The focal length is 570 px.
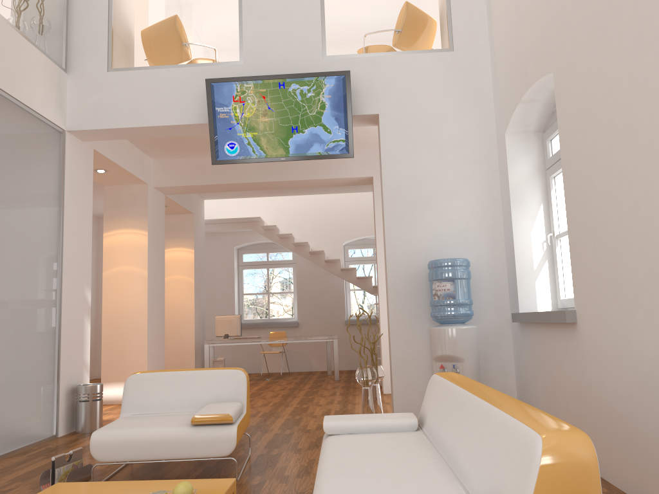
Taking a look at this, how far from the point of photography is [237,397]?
13.8 ft

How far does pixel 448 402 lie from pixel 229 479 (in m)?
1.27

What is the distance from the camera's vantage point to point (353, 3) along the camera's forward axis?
5.79m

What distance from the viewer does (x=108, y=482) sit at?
3118mm

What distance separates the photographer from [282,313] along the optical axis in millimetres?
13899

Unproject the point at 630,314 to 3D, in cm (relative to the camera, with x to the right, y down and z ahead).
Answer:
(155, 35, 295)

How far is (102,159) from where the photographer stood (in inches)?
267

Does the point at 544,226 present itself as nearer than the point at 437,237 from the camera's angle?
Yes

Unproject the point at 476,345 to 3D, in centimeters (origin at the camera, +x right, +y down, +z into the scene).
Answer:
(127, 85, 492)

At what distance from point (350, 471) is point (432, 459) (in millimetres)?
387

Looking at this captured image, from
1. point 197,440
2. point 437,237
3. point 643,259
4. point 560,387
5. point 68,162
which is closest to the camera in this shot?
point 643,259

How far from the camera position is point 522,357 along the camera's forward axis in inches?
196

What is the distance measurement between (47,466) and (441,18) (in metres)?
5.27

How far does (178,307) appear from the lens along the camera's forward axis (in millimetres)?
9993

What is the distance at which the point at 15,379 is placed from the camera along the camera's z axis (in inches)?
188

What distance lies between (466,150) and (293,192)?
5411 mm

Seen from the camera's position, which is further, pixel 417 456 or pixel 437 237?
pixel 437 237

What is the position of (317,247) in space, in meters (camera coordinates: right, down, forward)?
(-0.25, 0.01, 11.94)

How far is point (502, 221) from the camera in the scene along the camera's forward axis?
5407 mm

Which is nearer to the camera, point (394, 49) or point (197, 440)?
point (197, 440)

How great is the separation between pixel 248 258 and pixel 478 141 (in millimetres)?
9359

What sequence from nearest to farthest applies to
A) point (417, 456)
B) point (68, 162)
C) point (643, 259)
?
1. point (417, 456)
2. point (643, 259)
3. point (68, 162)

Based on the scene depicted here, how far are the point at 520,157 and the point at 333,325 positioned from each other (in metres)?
7.17
